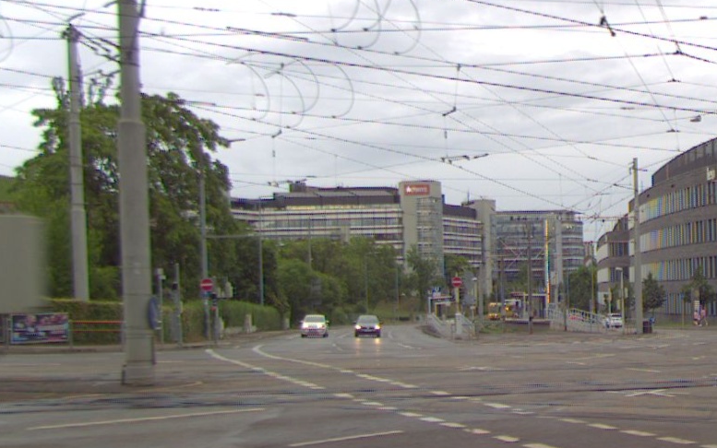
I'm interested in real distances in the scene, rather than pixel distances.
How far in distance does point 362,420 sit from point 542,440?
2.65 m

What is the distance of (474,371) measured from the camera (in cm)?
1787

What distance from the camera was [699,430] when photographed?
31.3ft

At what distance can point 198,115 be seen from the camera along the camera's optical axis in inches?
2598

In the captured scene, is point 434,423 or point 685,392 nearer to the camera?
point 434,423

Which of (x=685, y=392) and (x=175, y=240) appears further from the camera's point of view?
(x=175, y=240)

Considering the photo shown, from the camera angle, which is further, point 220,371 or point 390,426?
point 220,371

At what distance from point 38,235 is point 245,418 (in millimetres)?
8784

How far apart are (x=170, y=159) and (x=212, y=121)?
5.16 metres

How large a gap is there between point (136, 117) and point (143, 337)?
12.4 ft

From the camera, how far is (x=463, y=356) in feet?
75.6

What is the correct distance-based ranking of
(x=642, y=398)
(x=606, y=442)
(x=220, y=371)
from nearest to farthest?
(x=606, y=442) < (x=642, y=398) < (x=220, y=371)

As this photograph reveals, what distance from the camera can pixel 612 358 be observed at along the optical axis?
21672mm

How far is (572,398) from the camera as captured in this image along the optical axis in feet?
42.9

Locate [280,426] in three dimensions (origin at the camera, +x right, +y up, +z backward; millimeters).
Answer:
(-868, -2238, -10771)

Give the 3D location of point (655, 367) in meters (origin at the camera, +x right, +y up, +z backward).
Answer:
(6.26, -2.91, -18.45)

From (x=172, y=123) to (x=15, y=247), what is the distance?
220 ft

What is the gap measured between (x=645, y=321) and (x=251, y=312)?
110 feet

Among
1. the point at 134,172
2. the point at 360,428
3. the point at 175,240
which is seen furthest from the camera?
the point at 175,240

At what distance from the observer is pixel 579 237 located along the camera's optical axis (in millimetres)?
55391

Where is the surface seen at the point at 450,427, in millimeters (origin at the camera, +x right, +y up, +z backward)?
(1040, -2222, -10286)

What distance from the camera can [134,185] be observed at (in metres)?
17.5

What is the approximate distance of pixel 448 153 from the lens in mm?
26417
